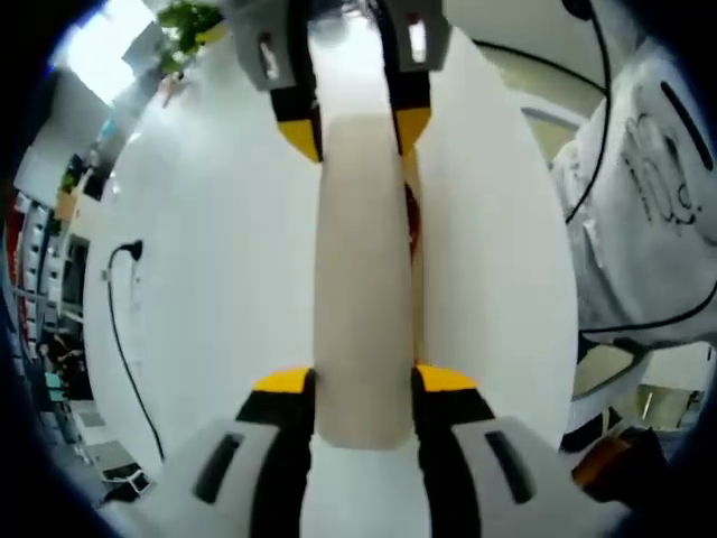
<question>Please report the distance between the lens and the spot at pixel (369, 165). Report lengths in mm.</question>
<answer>146</answer>
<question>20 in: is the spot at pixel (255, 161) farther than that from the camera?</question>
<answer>no</answer>
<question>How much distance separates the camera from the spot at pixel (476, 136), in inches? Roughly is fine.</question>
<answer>8</answer>
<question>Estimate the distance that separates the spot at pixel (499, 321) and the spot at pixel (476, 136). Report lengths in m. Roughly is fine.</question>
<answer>0.19</answer>
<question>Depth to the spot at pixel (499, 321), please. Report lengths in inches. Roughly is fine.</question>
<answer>7</answer>
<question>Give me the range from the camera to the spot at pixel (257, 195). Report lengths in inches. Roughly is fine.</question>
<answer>9</answer>
